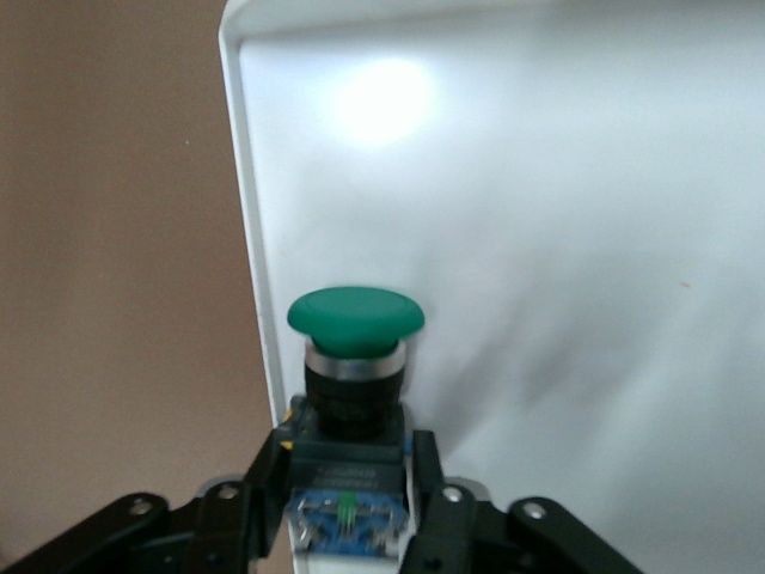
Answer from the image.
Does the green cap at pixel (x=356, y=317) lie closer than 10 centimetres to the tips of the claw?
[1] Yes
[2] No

1

